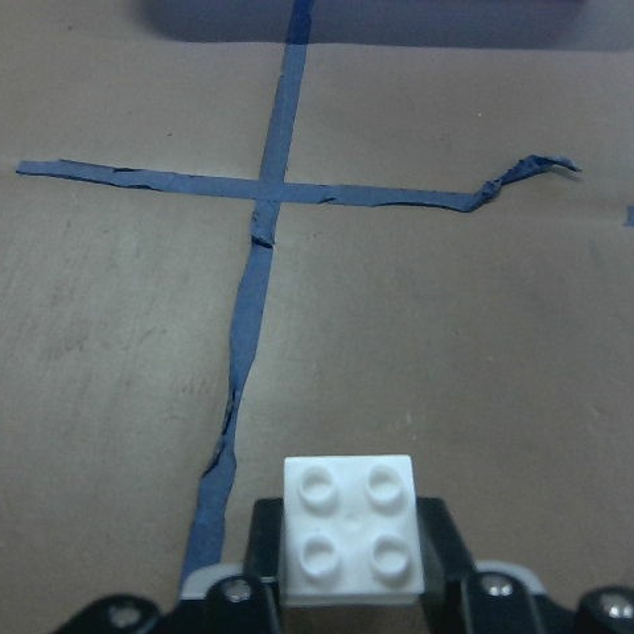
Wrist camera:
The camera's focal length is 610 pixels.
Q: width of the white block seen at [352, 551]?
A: Approx. 3.1 cm.
